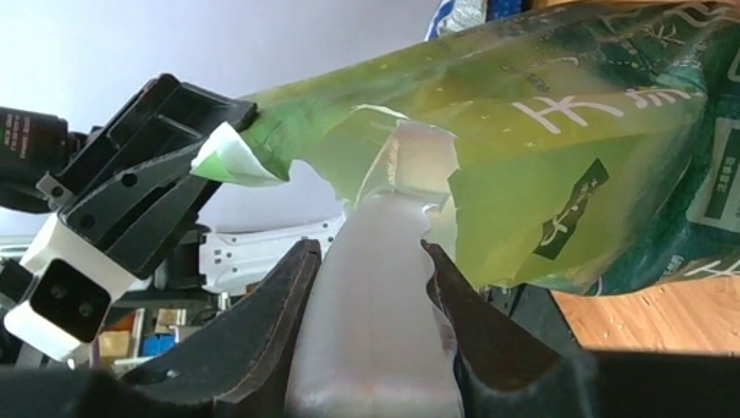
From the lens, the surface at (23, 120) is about 387 mm away.
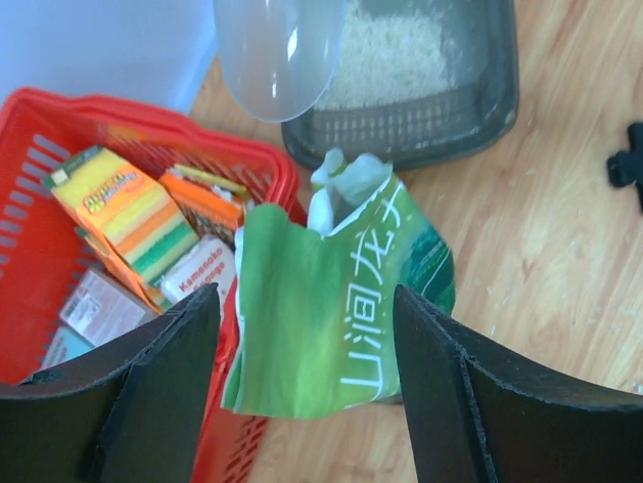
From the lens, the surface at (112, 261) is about 445 mm away.
